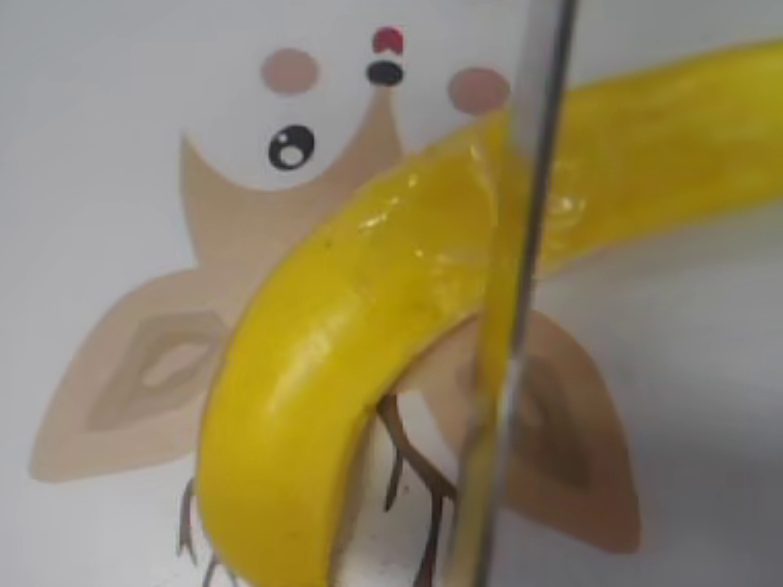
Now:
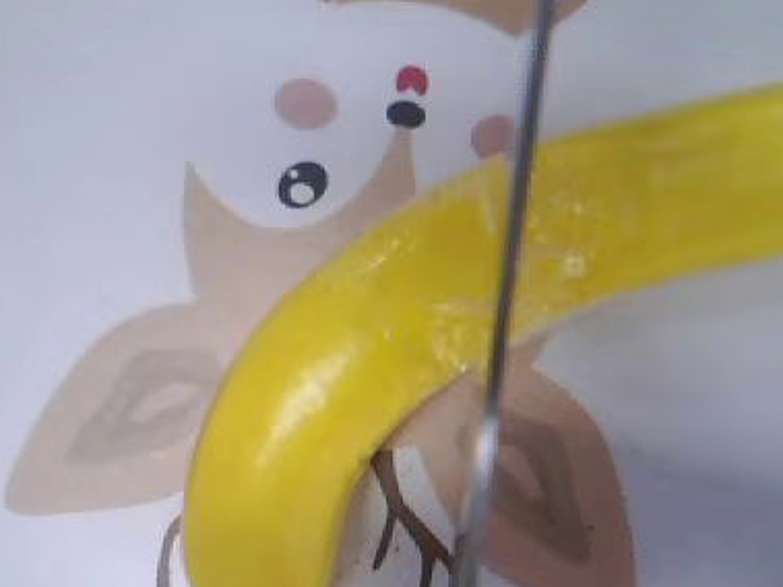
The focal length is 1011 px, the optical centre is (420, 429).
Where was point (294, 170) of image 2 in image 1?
[282, 134]
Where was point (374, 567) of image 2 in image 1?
[385, 508]
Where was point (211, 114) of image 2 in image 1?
[200, 85]
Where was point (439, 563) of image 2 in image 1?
[446, 500]
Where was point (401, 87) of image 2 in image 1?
[379, 48]
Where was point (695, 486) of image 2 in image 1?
[686, 414]
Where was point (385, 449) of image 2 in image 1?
[389, 395]
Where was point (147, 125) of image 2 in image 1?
[139, 99]
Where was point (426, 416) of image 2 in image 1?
[426, 364]
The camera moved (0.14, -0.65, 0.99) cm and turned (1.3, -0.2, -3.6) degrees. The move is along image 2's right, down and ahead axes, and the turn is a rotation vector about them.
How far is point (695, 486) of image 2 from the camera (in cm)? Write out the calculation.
Match in image 1: (686, 414)
Lens distortion: small
With the camera's turn undone = (686, 414) rotated by (-1.3, 0.2, 3.6) degrees = (690, 454)
Disparity in y = 454 - 486 = -32 px
Pixels from centre = 454 - 429 = 25 px
Depth = (focal length × move down - pixels from centre × move ahead) / disparity = (1011 × (-0.65) - 25 × 0.99) / (-32) = (-657.15 - 24.75) / (-32) = -681.9 / (-32) = 21.3 cm
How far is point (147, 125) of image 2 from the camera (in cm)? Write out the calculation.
Match in image 1: (139, 99)
Lens distortion: small
With the camera's turn undone = (139, 99) rotated by (-1.3, 0.2, 3.6) degrees = (165, 108)
Disparity in x = 165 - 147 = 18 px
Pixels from centre = 165 - 420 = -255 px
Depth = (focal length × move right - pixels from centre × move ahead) / disparity = (1011 × 0.14 - (-255) × 0.99) / 18 = (141.54 - (-252.45)) / 18 = 393.99 / 18 = 21.9 cm
